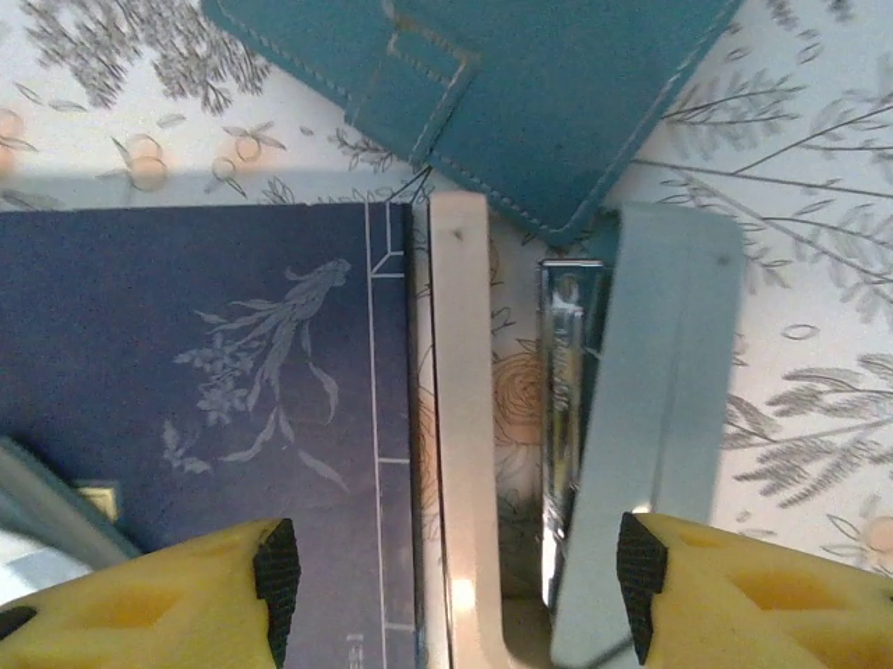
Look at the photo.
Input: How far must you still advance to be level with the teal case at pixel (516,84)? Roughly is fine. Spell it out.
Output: Seventy-four millimetres.
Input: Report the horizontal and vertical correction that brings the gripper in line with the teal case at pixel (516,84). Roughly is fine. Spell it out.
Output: Fifteen millimetres to the right, then seventy-one millimetres up.
